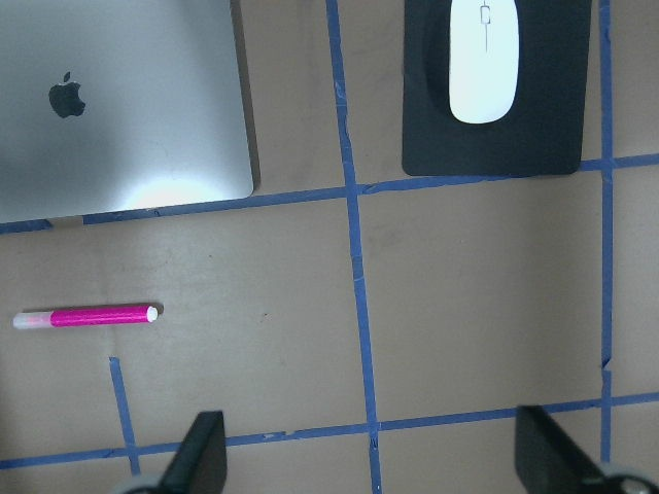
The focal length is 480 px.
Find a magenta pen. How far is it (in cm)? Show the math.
Pixel: (131, 314)
Edge pixels: (13, 321), (156, 313)
Span in the image = √((156 − 13)² + (321 − 313)²) = 143 px
Actual span ≈ 13.5 cm
Depth = focal length × actual span / span in the image = 480 × 13.5 / 143 = 45.3 cm
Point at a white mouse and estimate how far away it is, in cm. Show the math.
Pixel: (484, 64)
Edge pixels: (450, 61), (518, 61)
Span in the image = 518 − 450 = 68 px
Actual span ≈ 5.9 cm
Depth = focal length × actual span / span in the image = 480 × 5.9 / 68 = 41.6 cm
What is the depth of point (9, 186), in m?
0.424
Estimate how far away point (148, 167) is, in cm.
42.5
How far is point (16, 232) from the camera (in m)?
0.439
